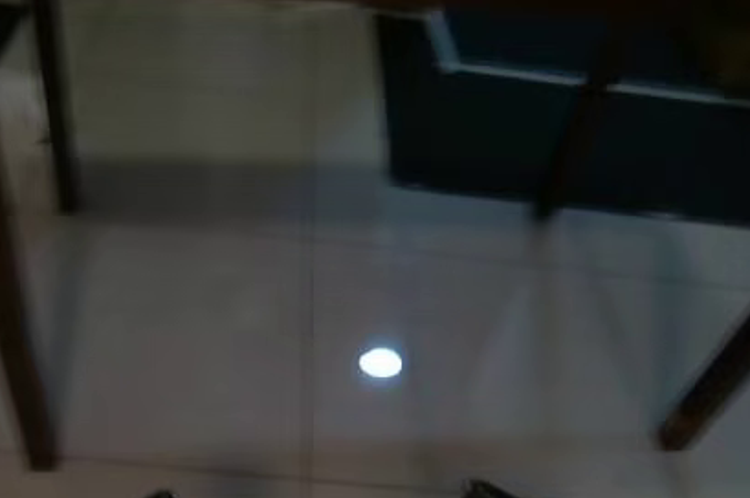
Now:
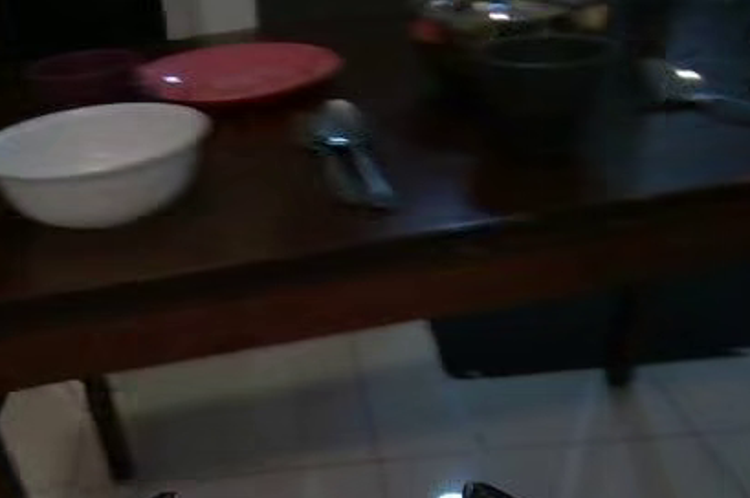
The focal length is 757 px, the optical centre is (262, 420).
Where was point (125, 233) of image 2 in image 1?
out of view
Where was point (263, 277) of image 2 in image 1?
out of view
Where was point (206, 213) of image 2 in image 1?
out of view
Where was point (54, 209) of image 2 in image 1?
out of view
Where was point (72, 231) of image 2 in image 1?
out of view
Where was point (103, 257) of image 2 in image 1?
out of view
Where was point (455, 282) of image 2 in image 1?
out of view
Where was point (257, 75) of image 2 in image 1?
out of view
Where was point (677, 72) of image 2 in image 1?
out of view
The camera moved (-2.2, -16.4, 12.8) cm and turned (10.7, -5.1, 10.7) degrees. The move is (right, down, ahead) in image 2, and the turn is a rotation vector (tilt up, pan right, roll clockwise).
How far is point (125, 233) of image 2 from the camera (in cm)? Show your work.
Match in image 1: out of view, so can't triangulate
Estimated depth ≈ 50.2 cm
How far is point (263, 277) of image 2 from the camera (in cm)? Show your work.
Match in image 1: out of view, so can't triangulate
Estimated depth ≈ 46.3 cm
